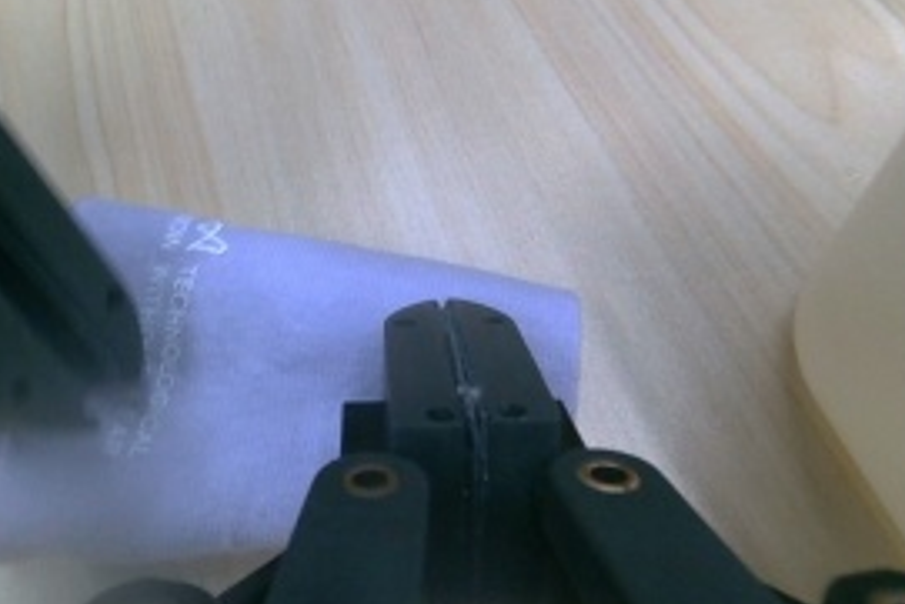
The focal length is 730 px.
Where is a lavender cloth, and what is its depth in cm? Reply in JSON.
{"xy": [175, 482], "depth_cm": 10.1}
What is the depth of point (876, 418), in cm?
10.7
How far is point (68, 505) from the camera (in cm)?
10.4
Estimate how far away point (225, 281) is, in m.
0.11
